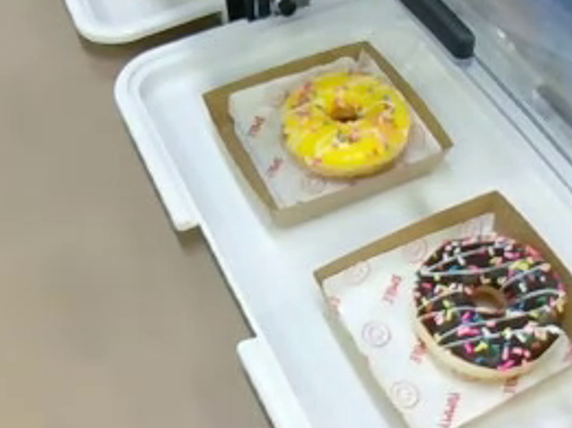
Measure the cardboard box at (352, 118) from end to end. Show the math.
True size ≈ 14.2 cm
Edges: (238, 164), (416, 94)
Size in pixels = √((416 - 238)² + (164 - 94)²) = 191 px
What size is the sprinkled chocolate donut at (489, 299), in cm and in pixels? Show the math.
True size ≈ 9.1 cm
Edges: (415, 308), (564, 308)
Size in pixels = 564 - 415 = 149 px
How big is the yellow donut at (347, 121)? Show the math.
True size ≈ 9.2 cm
Edges: (282, 131), (411, 119)
Size in pixels = √((411 - 282)² + (131 - 119)²) = 130 px
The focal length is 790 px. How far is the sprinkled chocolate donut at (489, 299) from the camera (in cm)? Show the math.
Depth = focal length · true size / size in pixels = 790 · 9.1 / 149 = 48.2 cm
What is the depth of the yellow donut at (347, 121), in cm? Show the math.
Depth = focal length · true size / size in pixels = 790 · 9.2 / 130 = 55.9 cm
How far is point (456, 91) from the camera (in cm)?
60.8
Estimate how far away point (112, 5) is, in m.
0.69
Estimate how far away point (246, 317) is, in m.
0.49
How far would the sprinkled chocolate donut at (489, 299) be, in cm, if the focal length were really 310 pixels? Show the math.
Depth = focal length · true size / size in pixels = 310 · 9.1 / 149 = 18.9 cm
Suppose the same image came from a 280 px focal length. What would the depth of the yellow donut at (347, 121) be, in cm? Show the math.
Depth = focal length · true size / size in pixels = 280 · 9.2 / 130 = 19.8 cm
